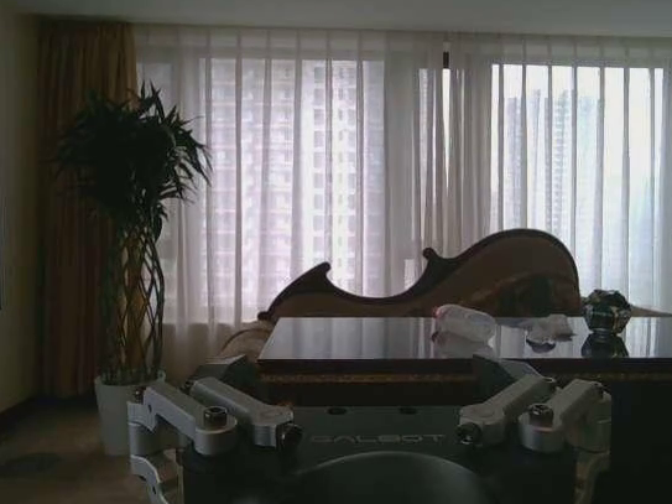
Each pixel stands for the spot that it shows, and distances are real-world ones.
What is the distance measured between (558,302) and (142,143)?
206.1cm

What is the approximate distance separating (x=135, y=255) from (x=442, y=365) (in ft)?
6.553

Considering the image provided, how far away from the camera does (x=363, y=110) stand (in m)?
3.114

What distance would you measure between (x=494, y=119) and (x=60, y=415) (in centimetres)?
322.0

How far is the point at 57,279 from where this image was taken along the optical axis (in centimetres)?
284.6

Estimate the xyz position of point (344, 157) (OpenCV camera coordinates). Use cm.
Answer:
(5.4, -60.2, 311.9)

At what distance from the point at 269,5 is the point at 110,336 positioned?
190.1 centimetres

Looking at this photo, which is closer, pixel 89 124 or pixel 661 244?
pixel 89 124

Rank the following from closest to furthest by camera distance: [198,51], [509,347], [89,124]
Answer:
1. [509,347]
2. [89,124]
3. [198,51]

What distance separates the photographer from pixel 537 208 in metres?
3.212

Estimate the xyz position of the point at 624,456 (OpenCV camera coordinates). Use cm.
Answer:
(55.8, 39.6, 93.6)

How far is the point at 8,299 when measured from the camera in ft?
8.718

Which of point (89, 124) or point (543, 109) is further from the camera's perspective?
point (543, 109)

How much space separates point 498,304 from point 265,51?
208.4 cm

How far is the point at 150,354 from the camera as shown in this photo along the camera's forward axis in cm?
305.7

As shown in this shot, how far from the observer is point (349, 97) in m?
3.110

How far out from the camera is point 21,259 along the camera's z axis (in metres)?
2.756

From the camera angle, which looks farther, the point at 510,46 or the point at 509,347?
the point at 510,46

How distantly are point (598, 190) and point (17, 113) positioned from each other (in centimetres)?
356.3

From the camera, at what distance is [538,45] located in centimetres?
318.4

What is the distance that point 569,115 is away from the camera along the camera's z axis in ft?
10.523

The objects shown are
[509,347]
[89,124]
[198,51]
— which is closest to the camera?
[509,347]

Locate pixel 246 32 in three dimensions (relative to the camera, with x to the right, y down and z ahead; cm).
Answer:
(-56.3, -138.3, 306.3)
